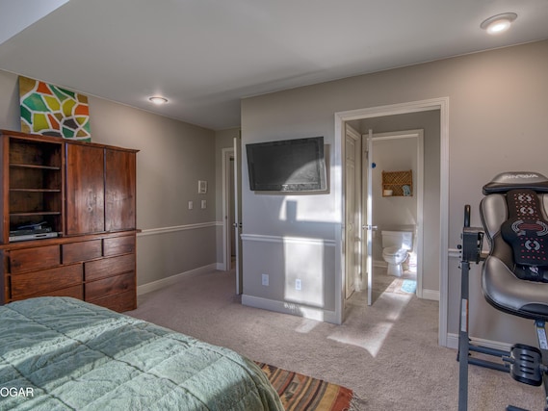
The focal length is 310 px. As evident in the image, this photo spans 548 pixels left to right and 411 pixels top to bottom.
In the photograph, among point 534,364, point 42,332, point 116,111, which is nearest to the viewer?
point 42,332

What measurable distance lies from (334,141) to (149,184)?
2598mm

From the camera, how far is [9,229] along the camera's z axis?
2.58 m

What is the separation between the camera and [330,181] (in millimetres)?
3163

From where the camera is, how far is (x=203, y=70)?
113 inches

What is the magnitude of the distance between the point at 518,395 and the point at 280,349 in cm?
164

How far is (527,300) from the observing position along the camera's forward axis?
159 centimetres

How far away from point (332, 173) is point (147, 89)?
2214 mm

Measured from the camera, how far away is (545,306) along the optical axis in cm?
155

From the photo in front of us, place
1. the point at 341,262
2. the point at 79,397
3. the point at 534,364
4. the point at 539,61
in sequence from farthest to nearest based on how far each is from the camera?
the point at 341,262 > the point at 539,61 > the point at 534,364 > the point at 79,397

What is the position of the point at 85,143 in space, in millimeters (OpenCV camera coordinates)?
(-1910, -623, 3066)

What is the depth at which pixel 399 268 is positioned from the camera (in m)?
4.89

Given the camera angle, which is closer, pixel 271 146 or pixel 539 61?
pixel 539 61

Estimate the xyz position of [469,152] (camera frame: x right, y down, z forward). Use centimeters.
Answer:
(160, -43, 253)

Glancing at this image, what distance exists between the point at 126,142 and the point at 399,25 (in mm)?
3325

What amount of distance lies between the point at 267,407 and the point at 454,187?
2.32 metres

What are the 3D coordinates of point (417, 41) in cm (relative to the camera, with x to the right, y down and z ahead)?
(109, -124, 233)

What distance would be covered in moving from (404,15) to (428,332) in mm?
2680

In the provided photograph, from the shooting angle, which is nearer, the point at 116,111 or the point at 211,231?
the point at 116,111

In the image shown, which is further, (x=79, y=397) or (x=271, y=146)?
(x=271, y=146)

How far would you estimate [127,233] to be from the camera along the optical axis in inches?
136

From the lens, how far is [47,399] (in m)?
0.88

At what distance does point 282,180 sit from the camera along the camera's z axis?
3359 mm
